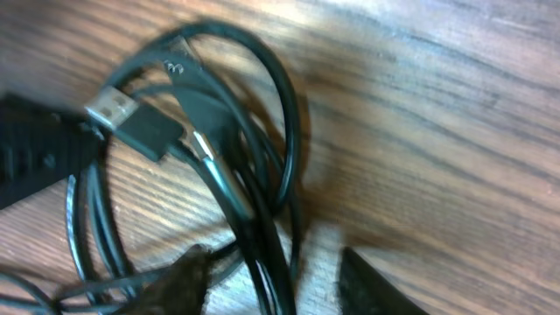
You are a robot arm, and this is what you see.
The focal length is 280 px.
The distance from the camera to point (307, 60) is 3.7 in.
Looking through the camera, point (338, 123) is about 3.8 in away.
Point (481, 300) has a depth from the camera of 3.9 in.
